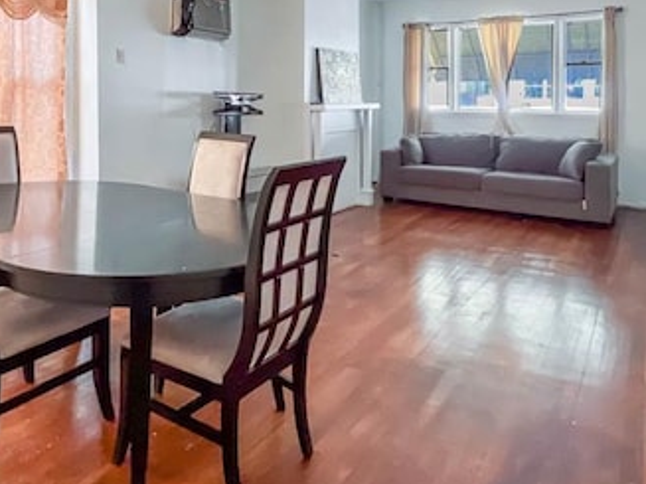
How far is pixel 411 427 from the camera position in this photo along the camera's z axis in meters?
2.24

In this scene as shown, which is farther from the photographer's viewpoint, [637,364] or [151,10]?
[151,10]

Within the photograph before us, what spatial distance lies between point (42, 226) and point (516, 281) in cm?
298

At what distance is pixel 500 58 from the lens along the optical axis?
6728 mm

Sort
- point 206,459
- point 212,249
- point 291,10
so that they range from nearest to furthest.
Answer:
point 212,249 → point 206,459 → point 291,10

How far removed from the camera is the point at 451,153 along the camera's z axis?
6589mm

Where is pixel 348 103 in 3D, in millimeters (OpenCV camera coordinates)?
(259, -1461, 5990)

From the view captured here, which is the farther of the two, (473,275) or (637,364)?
(473,275)

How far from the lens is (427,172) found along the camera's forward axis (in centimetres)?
635

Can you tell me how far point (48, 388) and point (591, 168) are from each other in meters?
4.99

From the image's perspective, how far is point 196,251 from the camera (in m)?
1.67

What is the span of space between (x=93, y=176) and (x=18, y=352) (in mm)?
2471

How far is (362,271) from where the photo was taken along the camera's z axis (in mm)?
4094

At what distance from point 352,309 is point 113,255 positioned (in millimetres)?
1948

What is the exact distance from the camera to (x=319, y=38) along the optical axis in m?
5.57

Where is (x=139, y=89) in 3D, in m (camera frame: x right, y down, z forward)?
(-1.39, -1.15, 4.21)

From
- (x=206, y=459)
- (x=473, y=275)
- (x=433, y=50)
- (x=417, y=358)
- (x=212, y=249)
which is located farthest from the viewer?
(x=433, y=50)

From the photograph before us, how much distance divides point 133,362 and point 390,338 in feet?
5.39

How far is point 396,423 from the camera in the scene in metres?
2.27

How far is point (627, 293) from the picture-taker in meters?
3.77

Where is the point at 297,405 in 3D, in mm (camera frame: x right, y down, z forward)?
(-91, 515, 2001)

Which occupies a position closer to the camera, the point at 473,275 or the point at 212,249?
the point at 212,249

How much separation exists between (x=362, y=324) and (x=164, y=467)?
4.69 feet
